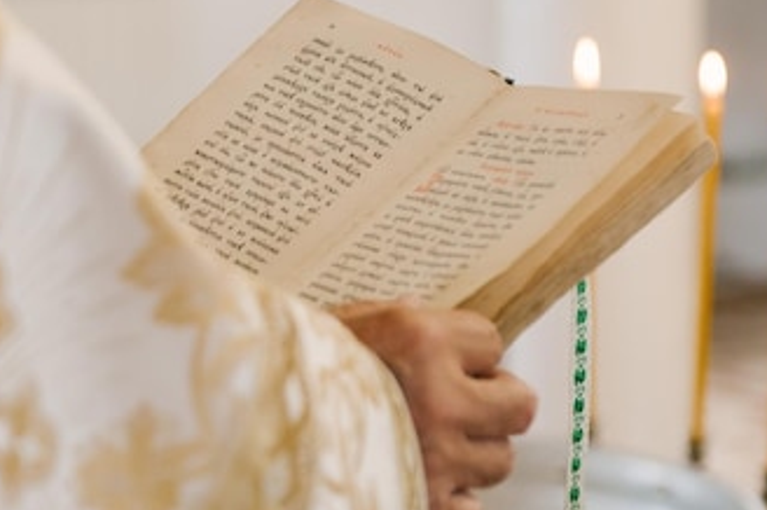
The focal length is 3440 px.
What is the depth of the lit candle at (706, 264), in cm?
217.0
